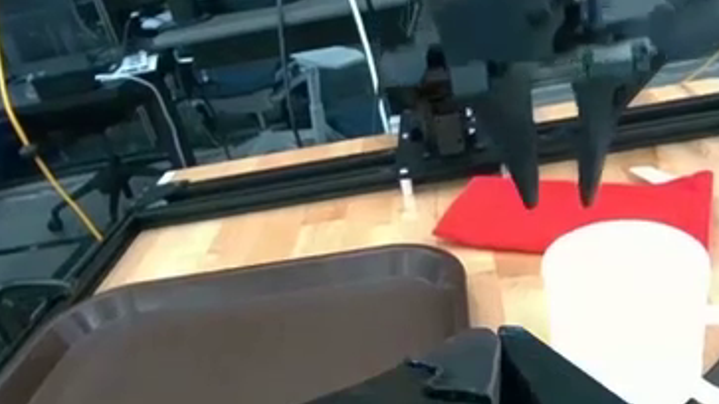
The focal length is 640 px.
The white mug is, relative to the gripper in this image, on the right.
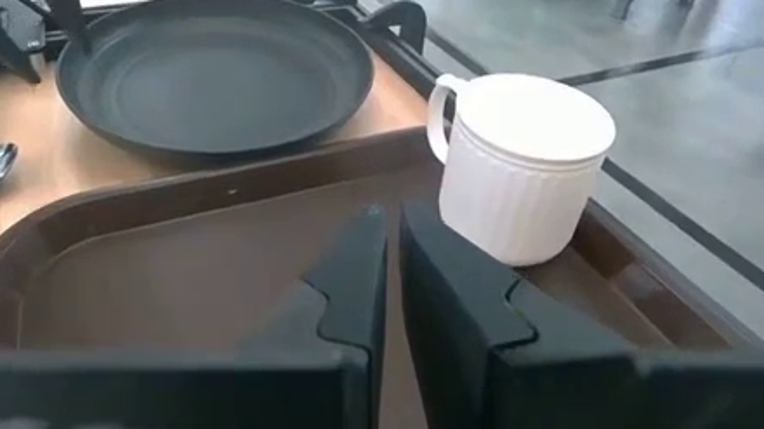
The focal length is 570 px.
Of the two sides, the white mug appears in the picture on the right.
